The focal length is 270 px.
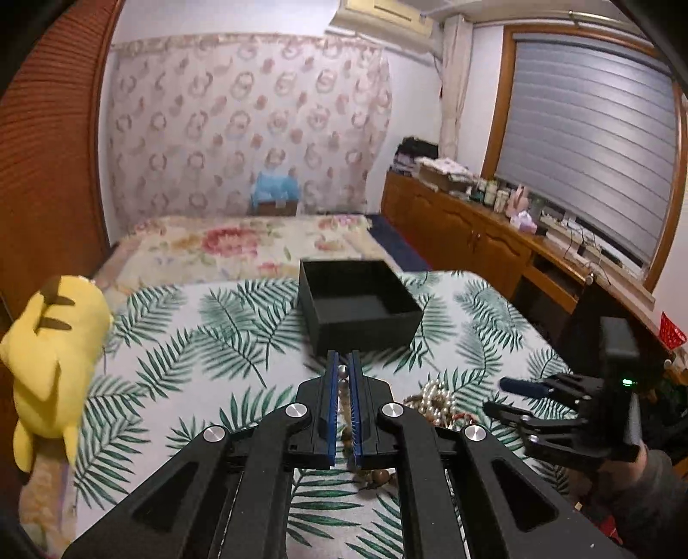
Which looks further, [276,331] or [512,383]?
[276,331]

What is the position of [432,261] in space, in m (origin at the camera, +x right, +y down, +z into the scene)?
(0.646, -0.227, 1.845)

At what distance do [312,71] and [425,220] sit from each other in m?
1.47

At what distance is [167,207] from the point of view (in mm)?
1676

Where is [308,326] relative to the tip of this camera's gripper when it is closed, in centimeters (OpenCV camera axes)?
(-4.3, 0.8, 19.6)

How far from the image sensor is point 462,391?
28.1 centimetres

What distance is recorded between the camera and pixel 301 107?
165.3cm

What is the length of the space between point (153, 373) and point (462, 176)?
1.94 metres

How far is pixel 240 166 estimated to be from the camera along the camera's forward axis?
1759mm

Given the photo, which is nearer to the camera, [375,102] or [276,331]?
[276,331]

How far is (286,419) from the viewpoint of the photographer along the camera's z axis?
0.07 metres

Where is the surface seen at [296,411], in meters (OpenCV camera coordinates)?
(-0.015, 0.038, 0.077)

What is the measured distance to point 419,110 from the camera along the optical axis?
1912mm

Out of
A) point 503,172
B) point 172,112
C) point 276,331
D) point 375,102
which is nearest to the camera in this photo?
point 276,331

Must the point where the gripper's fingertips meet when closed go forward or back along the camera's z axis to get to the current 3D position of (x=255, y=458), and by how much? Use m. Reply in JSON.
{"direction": "back", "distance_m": 0.074}

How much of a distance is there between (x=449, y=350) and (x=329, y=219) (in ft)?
4.03

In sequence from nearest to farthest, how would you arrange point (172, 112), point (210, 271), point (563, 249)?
point (210, 271) → point (563, 249) → point (172, 112)

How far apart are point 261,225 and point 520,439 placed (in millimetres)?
1336

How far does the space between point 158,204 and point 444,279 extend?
6.926ft

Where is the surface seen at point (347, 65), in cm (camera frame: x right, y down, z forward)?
(3.3, -179.6, 152.3)

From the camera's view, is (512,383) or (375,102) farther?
(375,102)

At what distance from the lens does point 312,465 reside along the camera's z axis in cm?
6.6

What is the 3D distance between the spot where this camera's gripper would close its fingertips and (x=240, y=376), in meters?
0.18

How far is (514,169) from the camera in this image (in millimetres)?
1515

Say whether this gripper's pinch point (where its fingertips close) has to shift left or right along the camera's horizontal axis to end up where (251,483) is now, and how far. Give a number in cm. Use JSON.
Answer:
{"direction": "left", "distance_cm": 2.1}

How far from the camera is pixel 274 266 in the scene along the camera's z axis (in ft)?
3.19

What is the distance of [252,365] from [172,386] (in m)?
0.10
